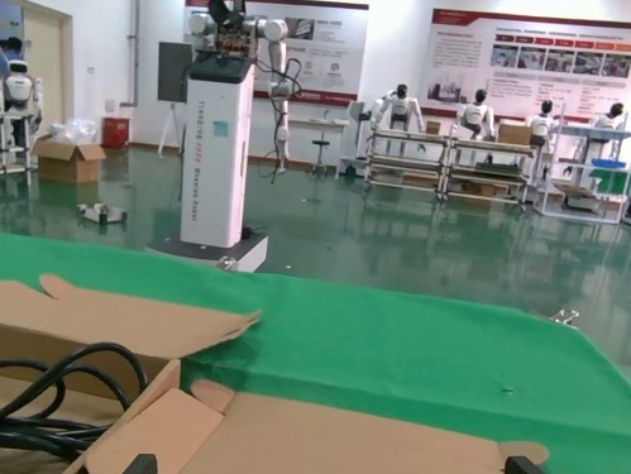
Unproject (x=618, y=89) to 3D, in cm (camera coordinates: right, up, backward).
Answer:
(371.6, 180.8, -628.2)

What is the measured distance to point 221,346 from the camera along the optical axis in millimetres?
539

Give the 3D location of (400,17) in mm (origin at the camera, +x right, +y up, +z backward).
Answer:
(1071, 2792, -6468)

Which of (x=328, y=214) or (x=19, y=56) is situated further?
(x=19, y=56)

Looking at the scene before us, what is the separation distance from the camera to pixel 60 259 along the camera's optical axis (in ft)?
2.457

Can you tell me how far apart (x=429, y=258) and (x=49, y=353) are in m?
3.649

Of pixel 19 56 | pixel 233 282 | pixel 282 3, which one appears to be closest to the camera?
pixel 233 282

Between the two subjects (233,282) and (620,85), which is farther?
(620,85)

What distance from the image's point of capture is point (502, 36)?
6349mm

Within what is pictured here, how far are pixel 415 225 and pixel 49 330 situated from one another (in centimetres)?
455.7

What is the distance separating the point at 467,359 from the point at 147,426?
1.295 ft

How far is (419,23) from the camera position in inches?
254.03

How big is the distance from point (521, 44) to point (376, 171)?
234.4 centimetres

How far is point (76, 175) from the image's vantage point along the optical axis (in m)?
5.066

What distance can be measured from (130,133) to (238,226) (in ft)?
16.927

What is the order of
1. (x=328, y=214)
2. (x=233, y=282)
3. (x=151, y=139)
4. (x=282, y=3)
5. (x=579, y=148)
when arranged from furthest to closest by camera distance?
(x=151, y=139) → (x=282, y=3) → (x=579, y=148) → (x=328, y=214) → (x=233, y=282)

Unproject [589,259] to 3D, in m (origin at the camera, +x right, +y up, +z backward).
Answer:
(2.390, -0.202, -4.394)

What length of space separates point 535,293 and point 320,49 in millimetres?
4510

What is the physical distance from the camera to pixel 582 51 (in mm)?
6270

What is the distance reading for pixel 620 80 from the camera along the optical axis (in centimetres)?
626.6

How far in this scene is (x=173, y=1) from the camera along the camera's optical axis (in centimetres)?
675.1

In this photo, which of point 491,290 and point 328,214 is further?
point 328,214

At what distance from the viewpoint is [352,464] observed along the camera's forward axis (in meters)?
0.381
